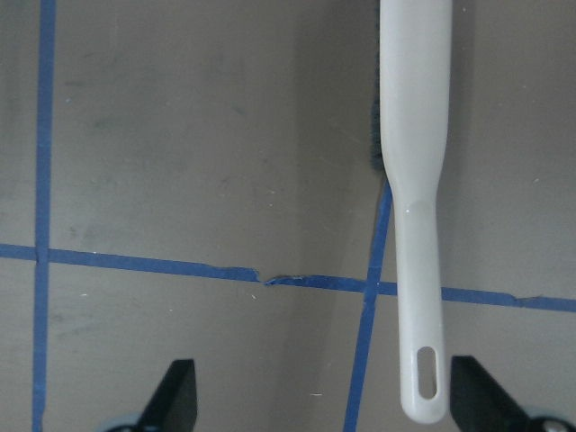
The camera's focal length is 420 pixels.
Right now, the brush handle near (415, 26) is 7 inches from the gripper tips.
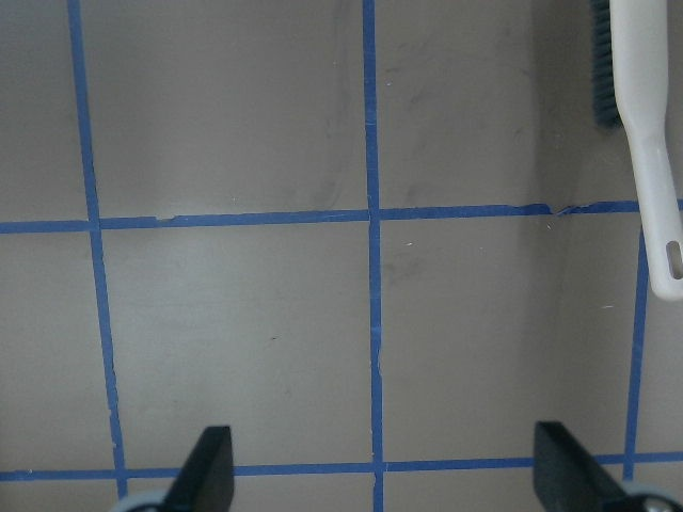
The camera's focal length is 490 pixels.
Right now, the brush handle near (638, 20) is 14 inches from the gripper tips.
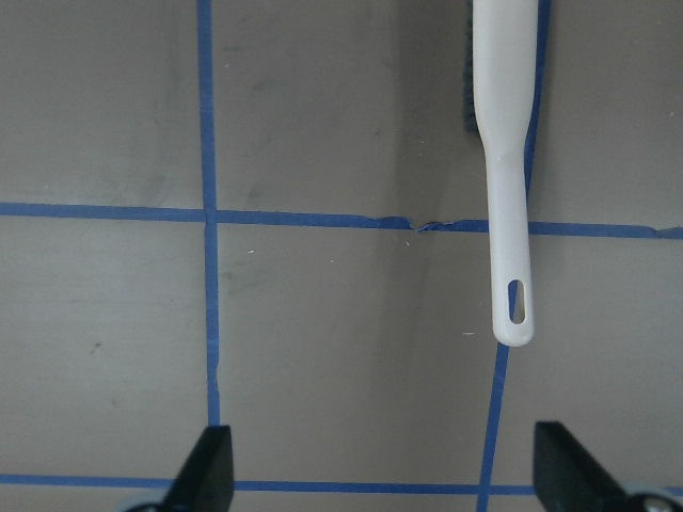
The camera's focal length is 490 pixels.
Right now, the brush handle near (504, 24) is 10 inches from the gripper tips.
